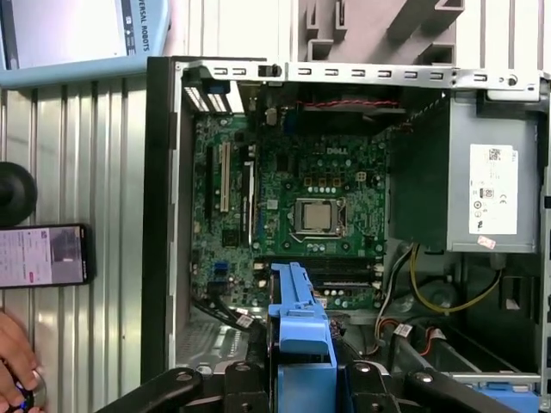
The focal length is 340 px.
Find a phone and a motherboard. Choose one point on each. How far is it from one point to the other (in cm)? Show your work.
Phone: at (46, 255), depth ~ 43.4 cm
Motherboard: at (281, 195), depth ~ 43.4 cm
Gap across the image ~ 31.2 cm
Depth gap = 43.4 - 43.4 = 0.0 cm
Distance = sqrt(gap across the image**2 + depth gap**2) = sqrt(31.2**2 + 0.0**2) = 31.2 cm
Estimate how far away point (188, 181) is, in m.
0.412
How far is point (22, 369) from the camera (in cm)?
42.1
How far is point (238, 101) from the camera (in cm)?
39.1
